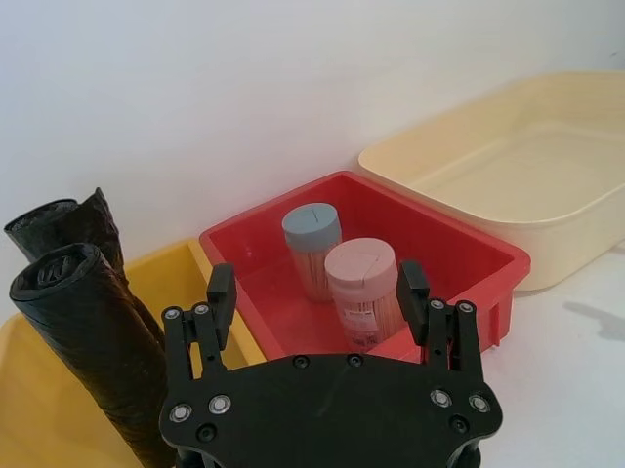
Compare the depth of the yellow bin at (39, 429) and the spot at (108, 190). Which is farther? spot at (108, 190)
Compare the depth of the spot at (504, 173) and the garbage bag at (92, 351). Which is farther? spot at (504, 173)
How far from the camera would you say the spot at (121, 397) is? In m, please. 0.208
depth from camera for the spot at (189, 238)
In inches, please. 16.0
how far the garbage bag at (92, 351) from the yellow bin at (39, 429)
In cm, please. 17.3
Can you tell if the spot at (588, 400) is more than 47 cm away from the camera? no
